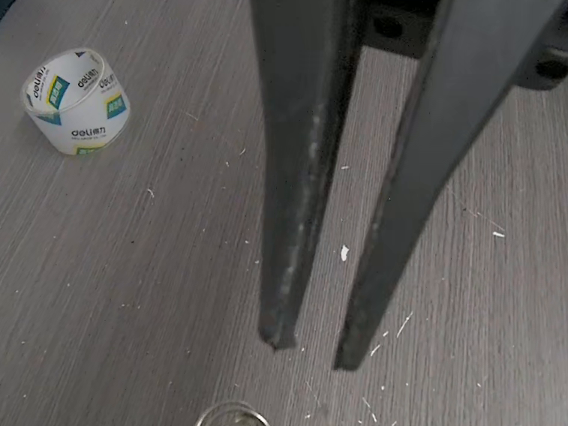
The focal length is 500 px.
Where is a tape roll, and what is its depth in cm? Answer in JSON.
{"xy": [71, 118], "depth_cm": 45.8}
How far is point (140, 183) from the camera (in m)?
0.459
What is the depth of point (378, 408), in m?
0.324
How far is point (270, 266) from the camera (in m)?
0.087
